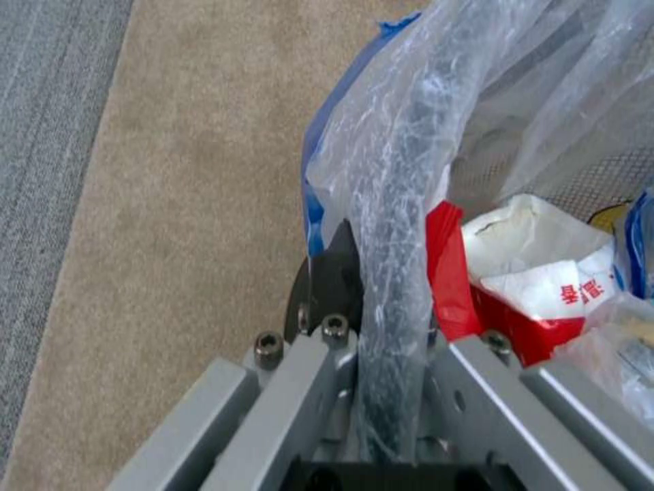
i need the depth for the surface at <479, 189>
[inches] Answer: Depth: 8.1 inches.
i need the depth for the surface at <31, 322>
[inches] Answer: Depth: 15.8 inches.
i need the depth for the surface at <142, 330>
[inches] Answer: Depth: 15.2 inches.
